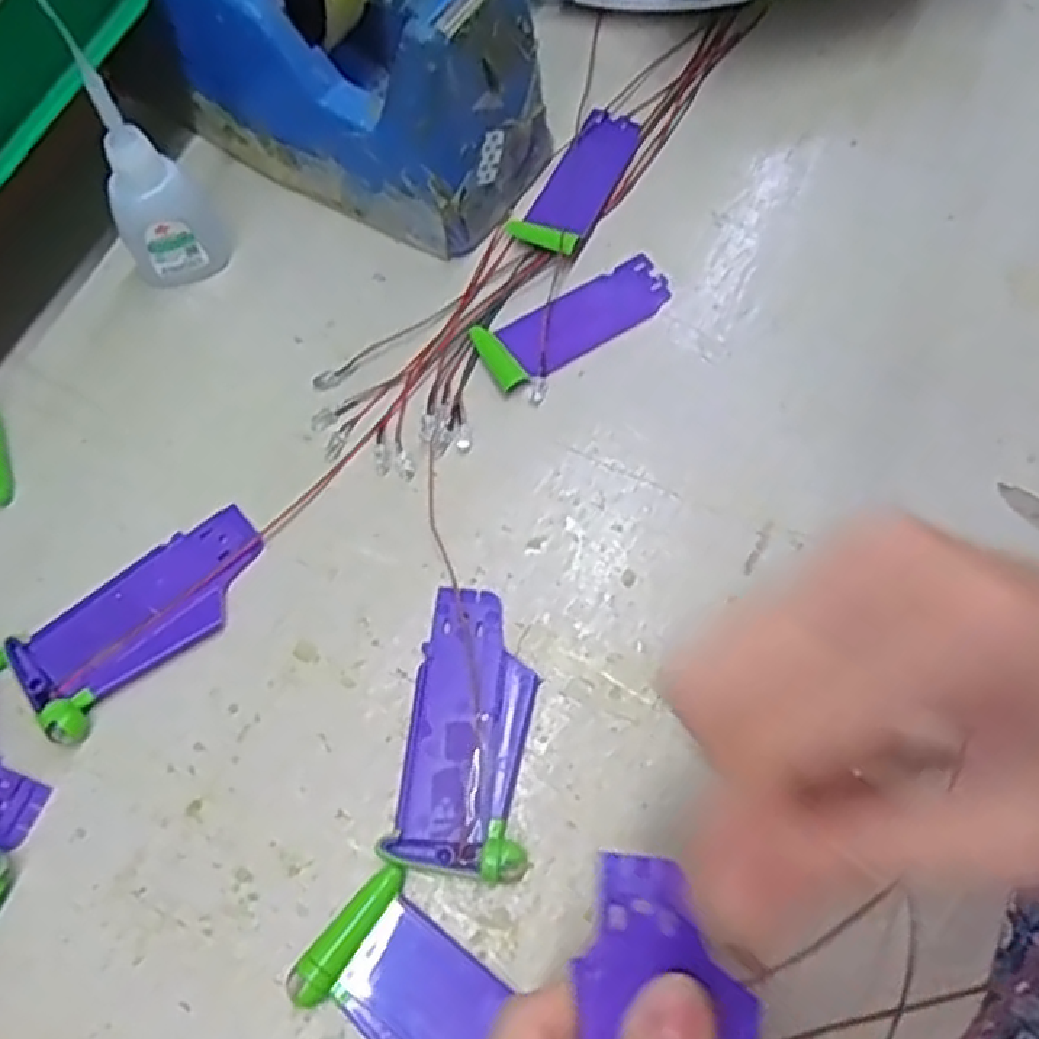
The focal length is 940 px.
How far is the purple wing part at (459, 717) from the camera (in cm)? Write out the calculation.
Edge pixels: (494, 594), (432, 870)
True span ≈ 9.0 cm
Apparent span = sqrt((494 - 432)^2 + (870 - 594)^2) = 283 px
Distance from the camera = focal length * true span / apparent span = 940 * 9.0 / 283 = 29.9 cm
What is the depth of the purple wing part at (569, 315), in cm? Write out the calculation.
Edge pixels: (482, 363), (667, 281)
True span ≈ 7.8 cm
Apparent span = sqrt((667 - 482)^2 + (363 - 281)^2) = 202 px
Distance from the camera = focal length * true span / apparent span = 940 * 7.8 / 202 = 36.3 cm
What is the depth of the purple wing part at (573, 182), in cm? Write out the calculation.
Edge pixels: (631, 120), (534, 247)
True span ≈ 6.6 cm
Apparent span = sqrt((631 - 534)^2 + (247 - 120)^2) = 160 px
Distance from the camera = focal length * true span / apparent span = 940 * 6.6 / 160 = 38.8 cm
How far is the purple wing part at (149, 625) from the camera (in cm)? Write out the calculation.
Edge pixels: (24, 692), (263, 542)
True span ≈ 9.6 cm
Apparent span = sqrt((263 - 24)^2 + (692 - 542)^2) = 282 px
Distance from the camera = focal length * true span / apparent span = 940 * 9.6 / 282 = 32.0 cm
